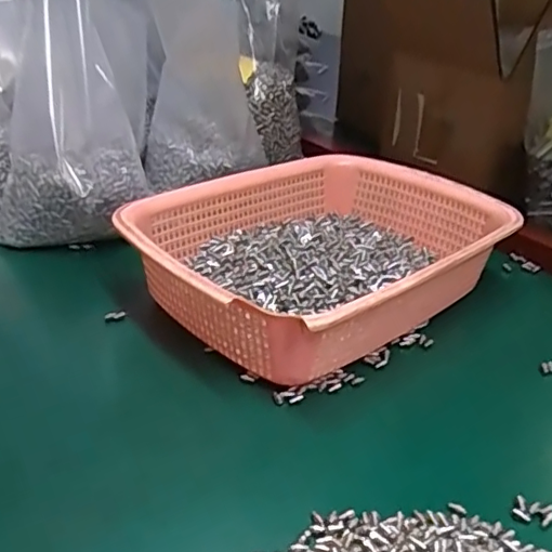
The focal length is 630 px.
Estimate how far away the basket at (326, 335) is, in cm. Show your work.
Edges: (158, 305), (520, 212)
Physical span ~ 30.2 cm
Apparent span = sqrt((520 - 158)**2 + (305 - 212)**2) = 374 px
Depth = focal length * physical span / apparent span = 630 * 30.2 / 374 = 50.9 cm
